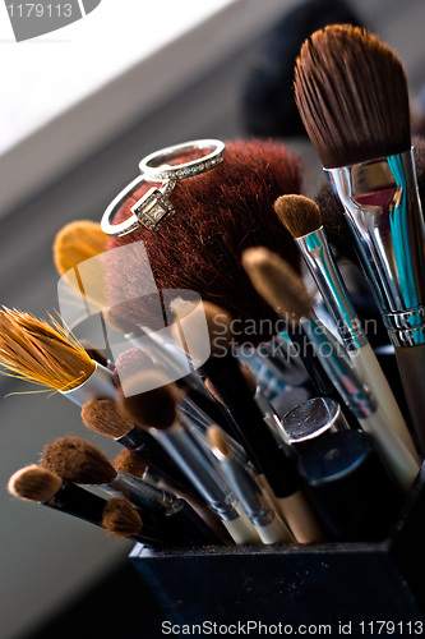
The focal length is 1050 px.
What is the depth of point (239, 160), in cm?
25.0
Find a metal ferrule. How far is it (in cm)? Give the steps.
Position in the image: (332, 286)
Edge pixels: (309, 233), (359, 348)
Apparent size = √((359 − 309)² + (348 − 233)²) = 125 px
Physical size ≈ 2.9 cm
Distance = focal length × physical size / apparent size = 1050 × 2.9 / 125 = 24.4 cm
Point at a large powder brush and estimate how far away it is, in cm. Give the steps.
Position in the image: (208, 235)
Edge pixels: (114, 317), (298, 156)
Apparent size = √((298 − 114)² + (317 − 156)²) = 244 px
Physical size ≈ 5.6 cm
Distance = focal length × physical size / apparent size = 1050 × 5.6 / 244 = 24.1 cm
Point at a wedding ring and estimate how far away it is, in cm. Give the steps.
Position in the image: (184, 169)
Edge pixels: (141, 171), (225, 147)
Apparent size = √((225 − 141)² + (171 − 147)²) = 87 px
Physical size ≈ 2.1 cm
Distance = focal length × physical size / apparent size = 1050 × 2.1 / 87 = 25.3 cm
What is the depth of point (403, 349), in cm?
24.2
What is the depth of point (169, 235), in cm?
24.1
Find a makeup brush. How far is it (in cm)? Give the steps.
Position in the image: (338, 303)
Edge pixels: (287, 196), (417, 461)
Apparent size = √((417 − 287)² + (461 − 196)²) = 295 px
Physical size ≈ 6.7 cm
Distance = focal length × physical size / apparent size = 1050 × 6.7 / 295 = 23.8 cm
